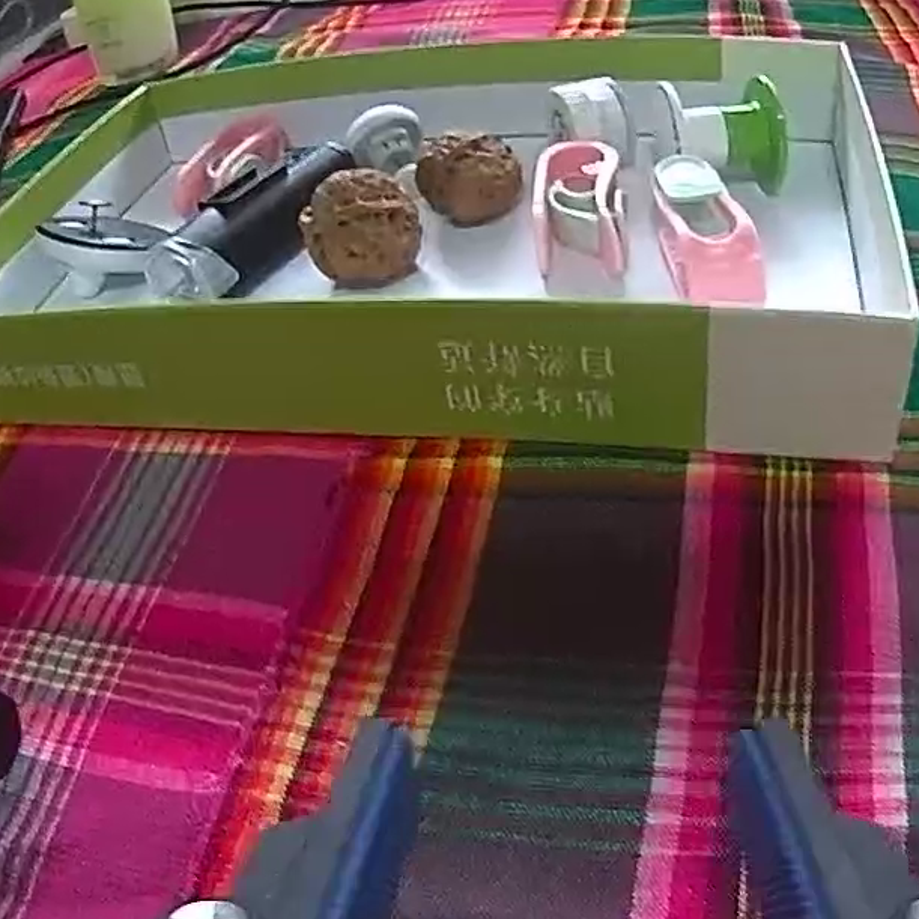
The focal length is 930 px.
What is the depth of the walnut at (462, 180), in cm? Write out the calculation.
Actual size ≈ 2.9 cm
Opposite edges: (417, 180), (522, 180)
Size in pixels = 522 - 417 = 105 px
Depth = focal length * actual size / size in pixels = 930 * 2.9 / 105 = 25.7 cm
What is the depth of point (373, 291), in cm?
23.1
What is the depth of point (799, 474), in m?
0.177
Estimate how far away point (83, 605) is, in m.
0.173
